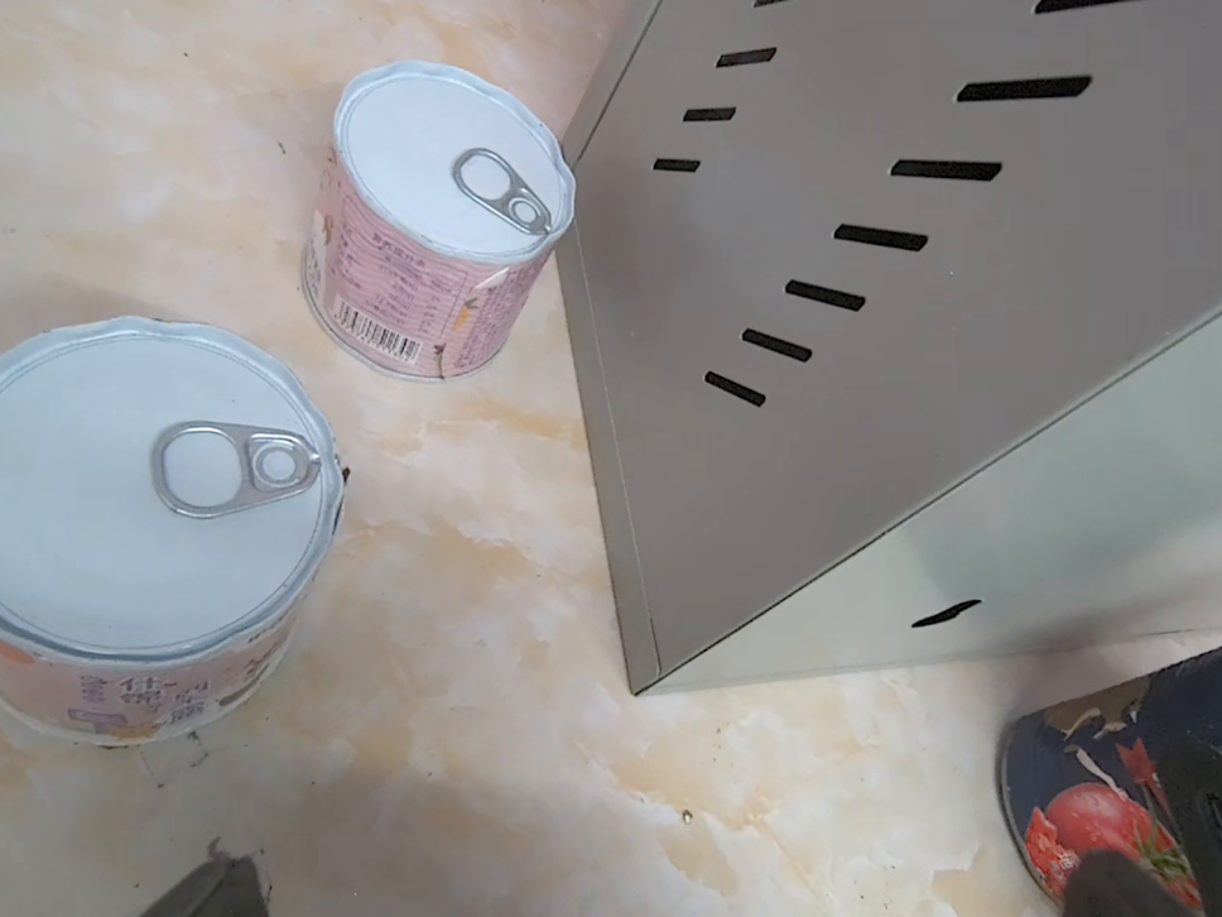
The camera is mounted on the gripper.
Prompt: How much is the width of the pink-labelled can at pixel <443, 212>?
1. 1.8 inches
2. 0.9 inches
3. 2.7 inches
4. 1.3 inches
Response: 3

Prompt: Which object has the greater depth, the pink-labelled can at pixel <443, 212> or the metal lid at pixel <131, 459>?
1. the metal lid
2. the pink-labelled can
Response: 2

